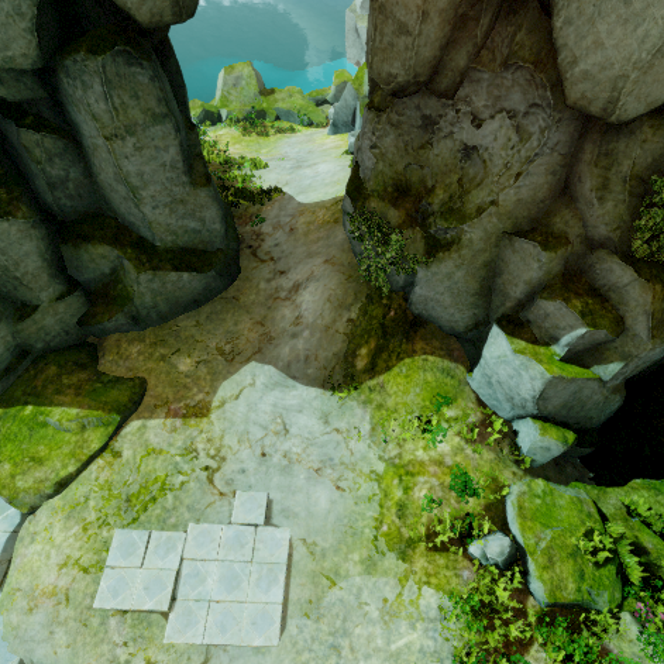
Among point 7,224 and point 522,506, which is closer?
point 522,506

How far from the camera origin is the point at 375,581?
33.0ft

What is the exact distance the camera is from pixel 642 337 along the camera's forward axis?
9.23 metres

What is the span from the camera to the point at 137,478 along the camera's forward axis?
11349 millimetres

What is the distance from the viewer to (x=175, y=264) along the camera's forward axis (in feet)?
44.3

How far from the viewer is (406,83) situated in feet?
30.2

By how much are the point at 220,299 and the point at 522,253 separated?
30.1ft

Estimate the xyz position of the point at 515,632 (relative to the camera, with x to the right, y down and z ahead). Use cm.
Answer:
(382, 625, 902)

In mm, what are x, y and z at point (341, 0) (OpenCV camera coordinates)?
(1736, -53152, 74583)

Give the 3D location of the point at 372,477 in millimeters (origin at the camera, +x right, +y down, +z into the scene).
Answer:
(1074, 3775, 11523)

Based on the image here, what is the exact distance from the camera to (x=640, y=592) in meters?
9.62

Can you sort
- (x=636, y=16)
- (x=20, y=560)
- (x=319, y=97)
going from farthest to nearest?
(x=319, y=97), (x=20, y=560), (x=636, y=16)

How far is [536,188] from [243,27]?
250ft

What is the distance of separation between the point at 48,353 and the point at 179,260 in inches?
180

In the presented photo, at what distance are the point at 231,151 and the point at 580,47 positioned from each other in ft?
63.6

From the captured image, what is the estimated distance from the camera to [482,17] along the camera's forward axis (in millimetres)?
8356

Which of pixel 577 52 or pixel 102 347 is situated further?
pixel 102 347

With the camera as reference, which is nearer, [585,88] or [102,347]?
[585,88]

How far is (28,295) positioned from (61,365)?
2.06 meters

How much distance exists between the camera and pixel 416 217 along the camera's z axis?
1101 cm

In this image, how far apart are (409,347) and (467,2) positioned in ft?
23.8

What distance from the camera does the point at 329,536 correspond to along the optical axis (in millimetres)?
10700

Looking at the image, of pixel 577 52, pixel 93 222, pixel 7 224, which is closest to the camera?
pixel 577 52
